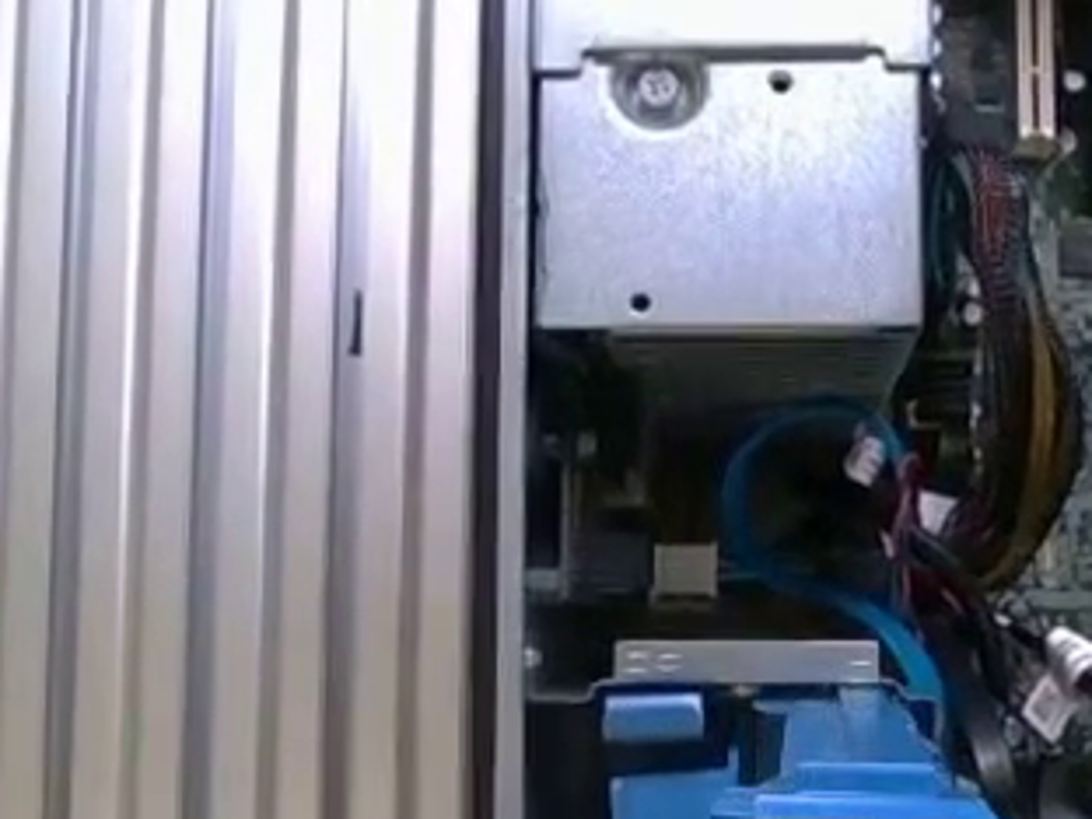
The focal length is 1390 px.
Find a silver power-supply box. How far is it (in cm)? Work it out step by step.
Location: (733, 155)
Endpoints: (537, 57), (929, 57)
Apparent size = 929 - 537 = 392 px
Actual size: about 6.4 cm
Distance from the camera = focal length * actual size / apparent size = 1390 * 6.4 / 392 = 22.7 cm
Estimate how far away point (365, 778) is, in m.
0.38
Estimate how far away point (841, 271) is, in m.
0.22
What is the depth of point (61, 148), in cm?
39.5
